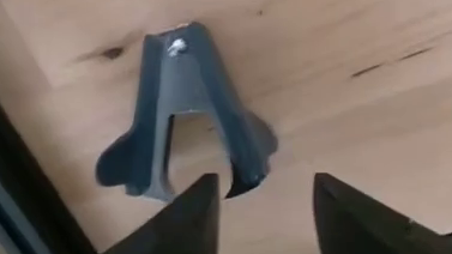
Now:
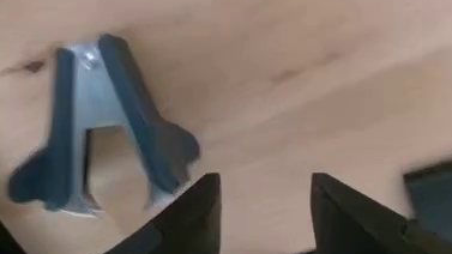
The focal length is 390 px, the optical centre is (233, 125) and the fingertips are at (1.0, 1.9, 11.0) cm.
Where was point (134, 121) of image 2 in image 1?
[220, 109]
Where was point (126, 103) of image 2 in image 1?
[211, 91]
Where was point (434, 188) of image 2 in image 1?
out of view
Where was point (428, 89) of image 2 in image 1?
out of view
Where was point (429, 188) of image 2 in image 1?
out of view
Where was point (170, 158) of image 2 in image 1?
[252, 148]
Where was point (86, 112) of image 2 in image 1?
[171, 98]
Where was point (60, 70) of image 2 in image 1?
[146, 56]
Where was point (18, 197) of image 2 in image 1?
[106, 181]
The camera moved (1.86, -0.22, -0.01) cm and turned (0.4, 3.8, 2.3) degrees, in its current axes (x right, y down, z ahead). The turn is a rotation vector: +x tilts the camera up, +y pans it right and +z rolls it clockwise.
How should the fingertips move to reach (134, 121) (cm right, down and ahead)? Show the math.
Match in image 1: (220, 109)
Lens distortion: small
Corrected for the turn = (220, 109) rotated by (-0.4, -3.8, -2.3) degrees = (193, 113)
Disparity in x = 193 - 134 = 59 px
Pixels from centre = 193 - 233 = -40 px
Depth = (focal length · move right - pixels from centre · move ahead) / disparity = (390 · 1.86 - (-40) · (-0.01)) / 59 = (725.4 - 0.4) / 59 = 725 / 59 = 12.3 cm
Right of the camera = (x - centre x) · depth / focal length = (134 - 233) · 12.3 / 390 = -3.1 cm
Down from the camera = (y - centre y) · depth / focal length = (121 - 125) · 12.3 / 390 = -0.1 cm
Offset = (right, down, depth) - fingertips = (-3.1, -0.1, 12.3) - (1.0, 1.9, 11.0) = (-4.1, -2.0, 1.3) cm
Between the fingers? no
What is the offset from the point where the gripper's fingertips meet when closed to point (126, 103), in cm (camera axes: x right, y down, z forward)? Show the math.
Match in image 1: (211, 91)
Lens distortion: small
Corrected for the turn = (211, 91) rotated by (-0.4, -3.8, -2.3) degrees = (184, 95)
Disparity in x = 184 - 126 = 58 px
Pixels from centre = 184 - 233 = -49 px
Depth = (focal length · move right - pixels from centre · move ahead) / disparity = (390 · 1.86 - (-49) · (-0.01)) / 58 = (725.4 - 0.49) / 58 = 724.91 / 58 = 12.5 cm
Right of the camera = (x - centre x) · depth / focal length = (126 - 233) · 12.5 / 390 = -3.4 cm
Down from the camera = (y - centre y) · depth / focal length = (103 - 125) · 12.5 / 390 = -0.7 cm
Offset = (right, down, depth) - fingertips = (-3.4, -0.7, 12.5) - (1.0, 1.9, 11.0) = (-4.4, -2.6, 1.5) cm
Between the fingers? no
